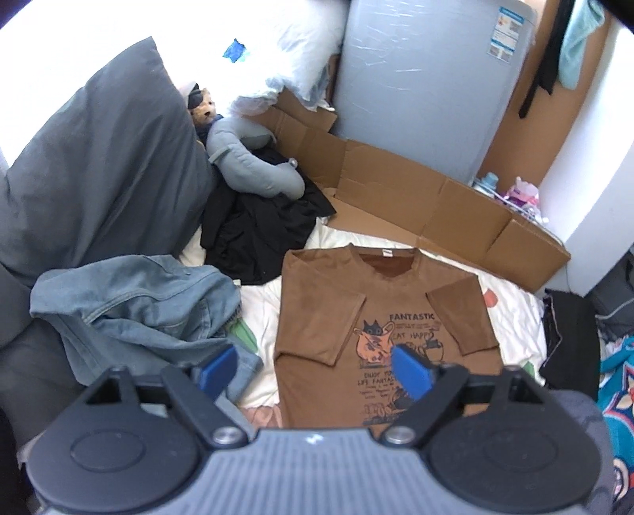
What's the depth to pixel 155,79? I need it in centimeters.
39.7 centimeters.
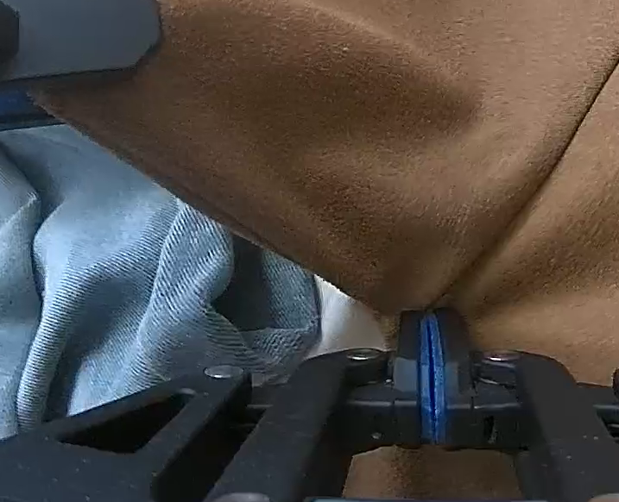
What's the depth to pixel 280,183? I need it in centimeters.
12.7 centimeters.
